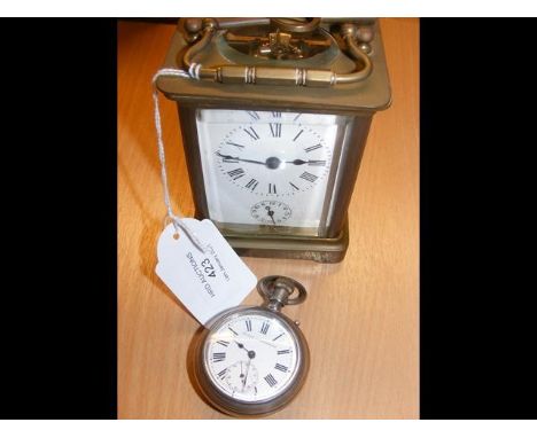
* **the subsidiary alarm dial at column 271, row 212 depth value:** 40 cm
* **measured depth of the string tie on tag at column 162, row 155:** 37 cm
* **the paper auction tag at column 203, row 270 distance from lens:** 39 cm
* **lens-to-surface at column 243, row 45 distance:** 36 cm
